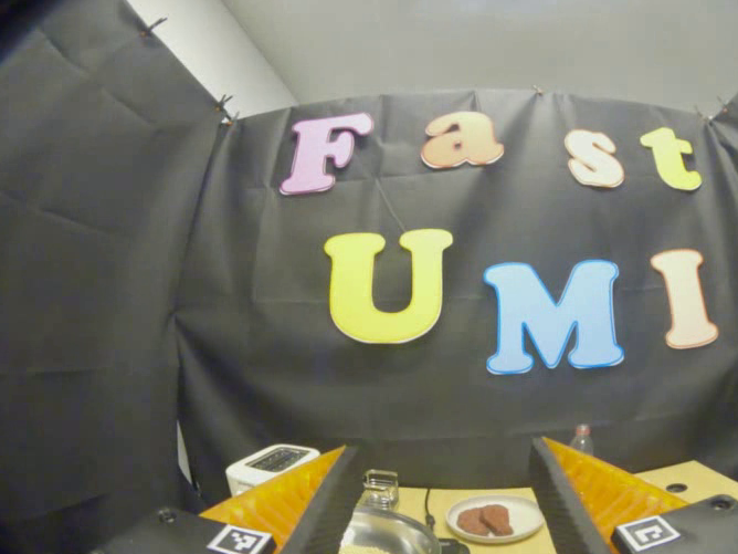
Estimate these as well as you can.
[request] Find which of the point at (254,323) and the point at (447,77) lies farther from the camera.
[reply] The point at (447,77)
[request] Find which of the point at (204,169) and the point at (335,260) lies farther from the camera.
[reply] The point at (204,169)
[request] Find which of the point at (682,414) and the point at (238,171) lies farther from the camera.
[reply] The point at (238,171)
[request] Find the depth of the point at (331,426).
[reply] 85.3 centimetres
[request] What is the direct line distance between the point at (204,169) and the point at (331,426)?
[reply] 111.5 centimetres
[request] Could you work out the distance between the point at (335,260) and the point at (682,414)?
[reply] 107.4 centimetres
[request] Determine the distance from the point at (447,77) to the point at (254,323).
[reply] 245.4 centimetres
